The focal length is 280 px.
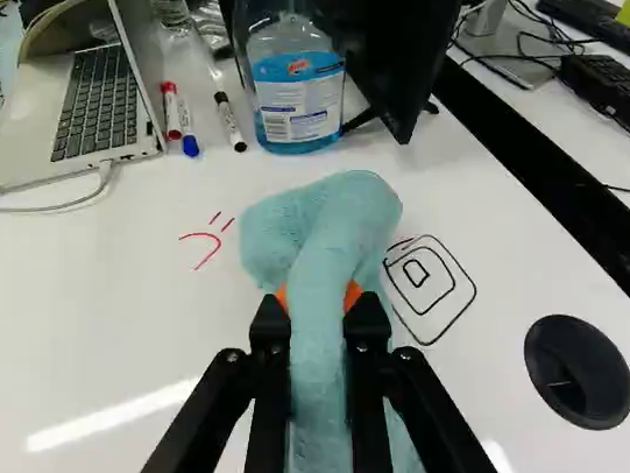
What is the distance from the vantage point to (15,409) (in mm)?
221

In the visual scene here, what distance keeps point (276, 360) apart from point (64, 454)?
22.2 centimetres

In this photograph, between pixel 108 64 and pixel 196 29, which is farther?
pixel 196 29

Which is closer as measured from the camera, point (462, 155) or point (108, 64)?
point (462, 155)

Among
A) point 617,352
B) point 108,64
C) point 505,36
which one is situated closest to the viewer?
point 617,352

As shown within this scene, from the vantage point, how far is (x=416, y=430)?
0.108 m

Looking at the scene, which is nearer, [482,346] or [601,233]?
[482,346]

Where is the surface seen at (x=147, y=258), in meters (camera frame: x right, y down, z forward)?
(-0.173, 0.022, 0.289)

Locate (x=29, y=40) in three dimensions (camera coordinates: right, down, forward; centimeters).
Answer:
(-46.8, -32.2, 44.3)

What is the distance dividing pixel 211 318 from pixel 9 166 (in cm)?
34.2

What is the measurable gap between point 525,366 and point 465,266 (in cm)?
9.7

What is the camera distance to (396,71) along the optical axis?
284 mm

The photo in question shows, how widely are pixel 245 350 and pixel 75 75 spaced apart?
1.709 ft

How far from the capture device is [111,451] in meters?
0.207

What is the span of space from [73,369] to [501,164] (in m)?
0.500

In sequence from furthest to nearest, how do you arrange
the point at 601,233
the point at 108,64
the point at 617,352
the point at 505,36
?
1. the point at 505,36
2. the point at 108,64
3. the point at 601,233
4. the point at 617,352

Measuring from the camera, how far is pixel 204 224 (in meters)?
0.310

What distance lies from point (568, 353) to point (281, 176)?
33.4 cm

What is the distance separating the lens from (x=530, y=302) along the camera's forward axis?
0.259 meters

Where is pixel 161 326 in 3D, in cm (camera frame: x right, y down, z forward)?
(-13.9, 8.2, 25.4)

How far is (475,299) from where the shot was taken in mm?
261

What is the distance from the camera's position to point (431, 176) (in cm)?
34.0

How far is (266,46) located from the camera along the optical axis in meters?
0.257
